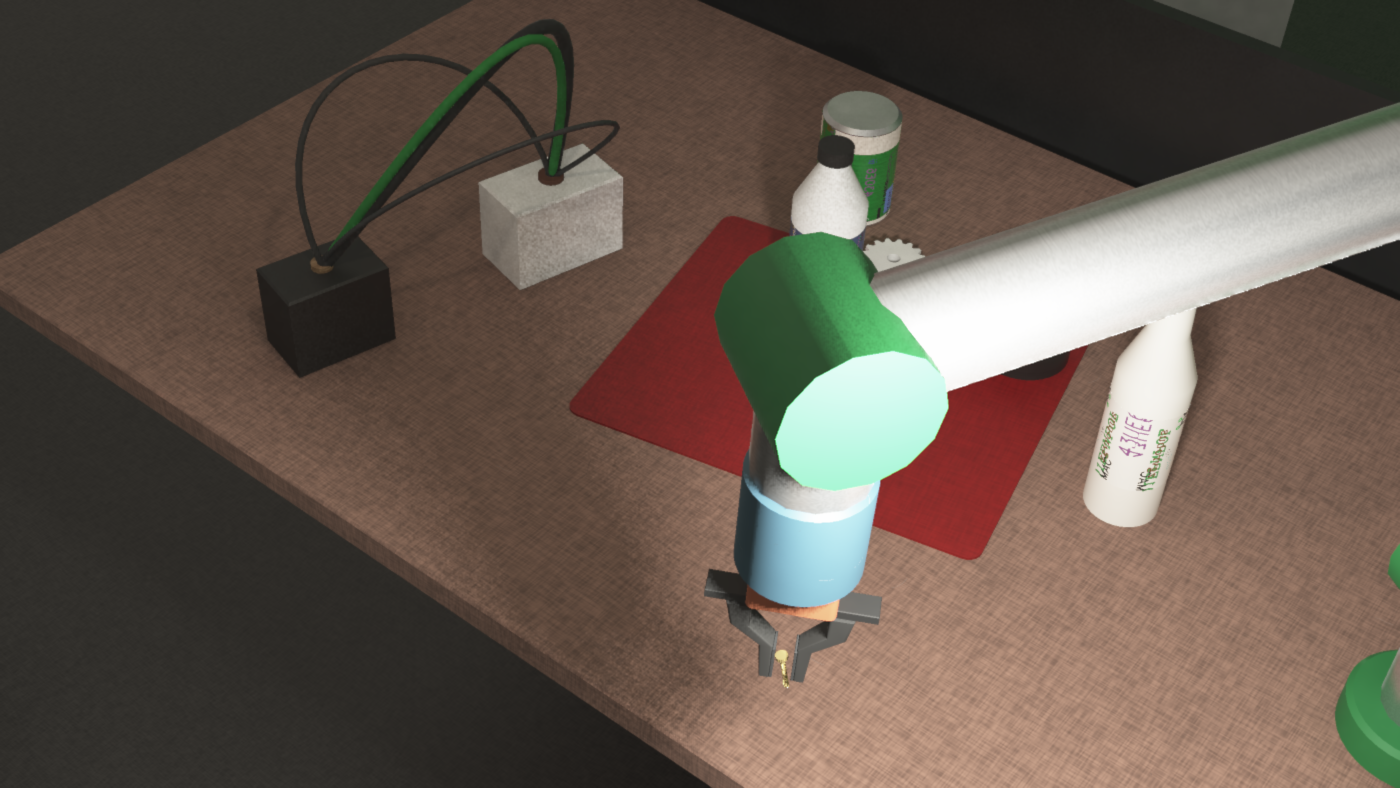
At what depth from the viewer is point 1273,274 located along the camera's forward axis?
819mm

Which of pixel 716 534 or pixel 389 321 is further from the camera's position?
pixel 389 321

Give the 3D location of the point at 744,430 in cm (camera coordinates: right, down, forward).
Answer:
(3.7, 3.0, 144.5)

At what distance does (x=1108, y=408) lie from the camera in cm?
133.5

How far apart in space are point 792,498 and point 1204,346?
83.6 centimetres

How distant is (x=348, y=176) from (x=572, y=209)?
27.2 centimetres

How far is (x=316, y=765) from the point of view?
6.885 ft

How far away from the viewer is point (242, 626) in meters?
2.25

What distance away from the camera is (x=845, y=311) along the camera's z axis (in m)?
0.77

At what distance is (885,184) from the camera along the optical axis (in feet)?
5.38

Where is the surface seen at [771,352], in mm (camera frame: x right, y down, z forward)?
(32, -18, 775)

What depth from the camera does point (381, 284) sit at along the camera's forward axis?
4.821ft

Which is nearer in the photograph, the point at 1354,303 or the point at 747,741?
the point at 747,741

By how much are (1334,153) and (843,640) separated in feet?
1.13

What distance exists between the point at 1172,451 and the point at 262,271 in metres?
0.75

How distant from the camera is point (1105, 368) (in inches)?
60.05

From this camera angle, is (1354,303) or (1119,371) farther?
(1354,303)
